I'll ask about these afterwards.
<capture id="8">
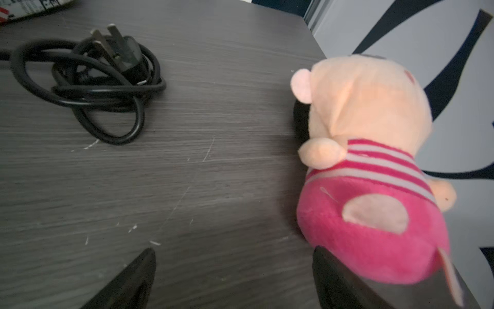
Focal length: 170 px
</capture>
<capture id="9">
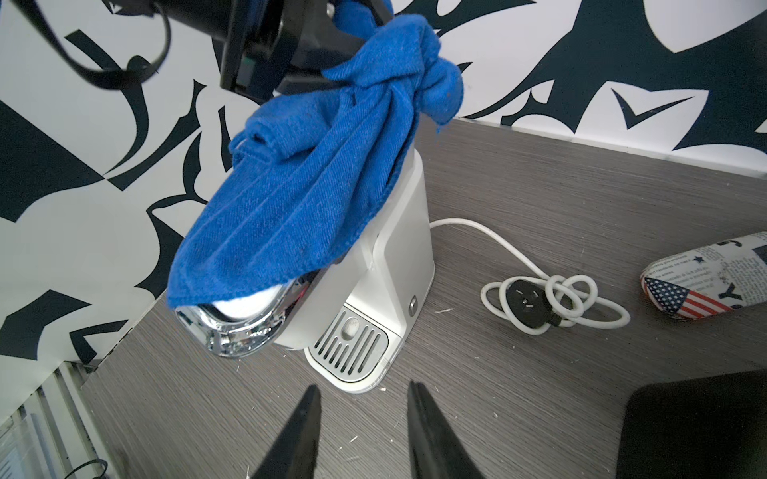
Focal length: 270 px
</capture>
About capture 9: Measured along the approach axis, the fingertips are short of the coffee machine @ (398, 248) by 132 millimetres.
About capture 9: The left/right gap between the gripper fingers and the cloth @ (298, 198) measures 38 millimetres to the left.
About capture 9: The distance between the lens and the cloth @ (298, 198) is 138 millimetres.
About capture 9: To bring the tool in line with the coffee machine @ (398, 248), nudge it right.
